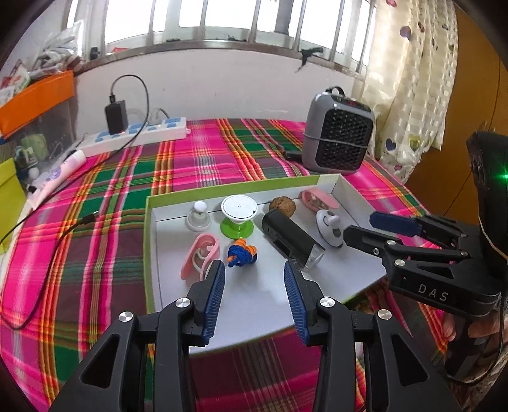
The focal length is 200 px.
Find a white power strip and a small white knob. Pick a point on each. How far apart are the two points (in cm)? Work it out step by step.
White power strip: at (158, 133), depth ≈ 32.2 cm
Small white knob: at (199, 215), depth ≈ 18.1 cm
Offset in the image plane ≈ 20.6 cm
Depth offset = 32.2 - 18.1 = 14.1 cm
Distance = √(offset in the image plane² + depth offset²) = √(20.6² + 14.1²) = 25.0 cm
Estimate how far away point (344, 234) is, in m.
0.158
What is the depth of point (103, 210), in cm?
19.4
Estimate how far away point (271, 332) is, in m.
0.127
